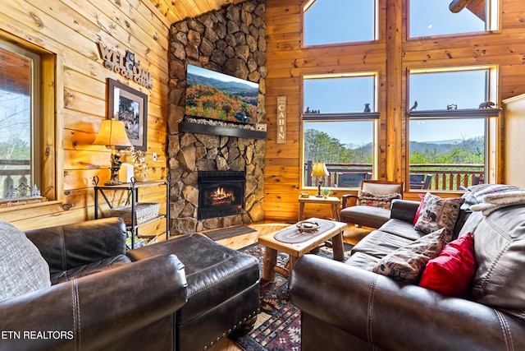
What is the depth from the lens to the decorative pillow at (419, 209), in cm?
240.2
